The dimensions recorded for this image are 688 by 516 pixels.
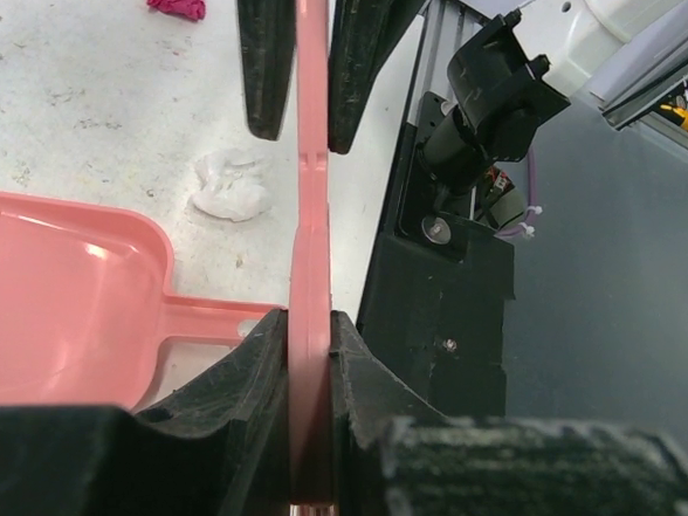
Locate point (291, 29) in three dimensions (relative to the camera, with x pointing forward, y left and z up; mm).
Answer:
(134, 14, 60)

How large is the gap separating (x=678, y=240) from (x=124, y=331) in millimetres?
646

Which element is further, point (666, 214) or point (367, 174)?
point (666, 214)

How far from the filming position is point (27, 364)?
0.280 m

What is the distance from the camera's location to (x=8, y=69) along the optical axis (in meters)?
0.361

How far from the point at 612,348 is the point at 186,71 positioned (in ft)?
1.539

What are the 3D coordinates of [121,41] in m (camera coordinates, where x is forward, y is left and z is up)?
(0.416, 0.187, 0.181)

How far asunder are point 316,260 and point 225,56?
0.391m

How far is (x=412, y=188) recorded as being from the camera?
0.468m

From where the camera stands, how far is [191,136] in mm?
401

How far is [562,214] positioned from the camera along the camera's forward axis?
0.559 metres

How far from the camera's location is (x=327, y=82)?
13.6cm

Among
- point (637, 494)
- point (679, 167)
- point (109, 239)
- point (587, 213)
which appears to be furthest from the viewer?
point (679, 167)

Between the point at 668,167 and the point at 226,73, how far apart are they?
2.041ft

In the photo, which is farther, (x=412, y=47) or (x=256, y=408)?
(x=412, y=47)

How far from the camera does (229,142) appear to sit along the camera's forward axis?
0.415 m

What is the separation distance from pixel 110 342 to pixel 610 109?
0.696 m

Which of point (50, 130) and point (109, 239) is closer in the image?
point (109, 239)

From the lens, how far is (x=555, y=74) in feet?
1.187

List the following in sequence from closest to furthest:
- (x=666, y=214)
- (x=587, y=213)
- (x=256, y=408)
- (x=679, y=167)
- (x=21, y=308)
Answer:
(x=256, y=408) < (x=21, y=308) < (x=587, y=213) < (x=666, y=214) < (x=679, y=167)

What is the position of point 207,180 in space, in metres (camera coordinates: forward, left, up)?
(0.374, 0.102, 0.057)

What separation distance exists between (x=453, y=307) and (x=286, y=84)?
32.4cm

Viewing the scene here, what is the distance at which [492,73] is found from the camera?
1.251 feet
